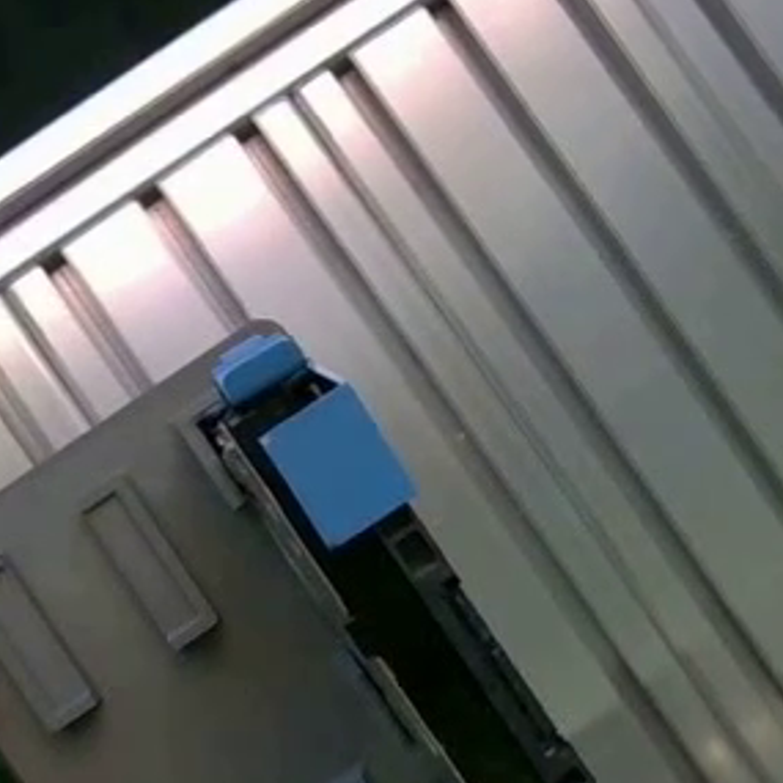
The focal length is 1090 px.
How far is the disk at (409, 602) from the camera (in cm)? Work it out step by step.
Physical span ≈ 2.5 cm
Edge pixels: (349, 643), (454, 573)
Span in pixels = √((454 - 349)² + (643 - 573)²) = 126 px
Depth = focal length · physical span / span in pixels = 1090 · 2.5 / 126 = 21.6 cm
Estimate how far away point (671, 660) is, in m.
0.368
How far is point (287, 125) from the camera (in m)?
0.371
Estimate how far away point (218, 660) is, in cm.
35.6
